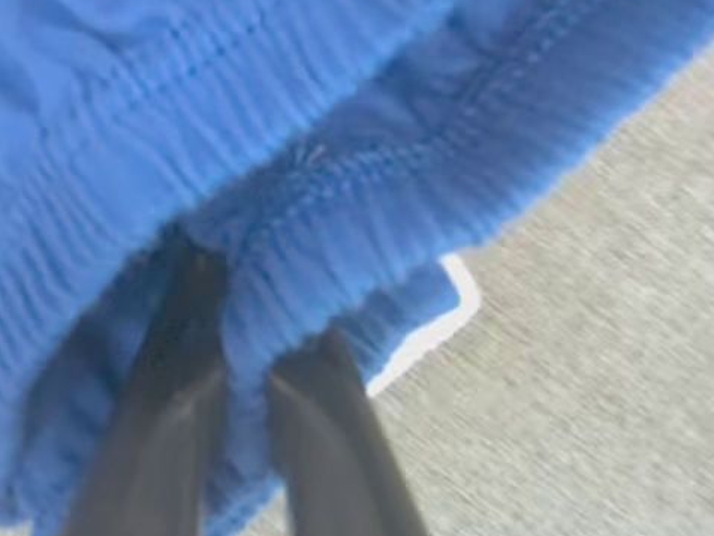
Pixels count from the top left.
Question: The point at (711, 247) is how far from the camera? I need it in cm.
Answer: 16.0 cm or so.

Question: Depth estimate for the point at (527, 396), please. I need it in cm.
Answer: About 16.3 cm from the camera.

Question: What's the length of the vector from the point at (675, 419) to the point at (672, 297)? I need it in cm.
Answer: I get 2.5 cm.

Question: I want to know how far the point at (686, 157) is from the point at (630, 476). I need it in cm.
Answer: About 6.5 cm, straight-line.

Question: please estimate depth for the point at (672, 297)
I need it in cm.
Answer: Depth: 16.1 cm.

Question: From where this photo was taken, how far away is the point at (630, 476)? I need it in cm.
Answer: Roughly 16.7 cm from the viewpoint.

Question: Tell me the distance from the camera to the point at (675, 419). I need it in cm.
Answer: I'd estimate 16.6 cm.

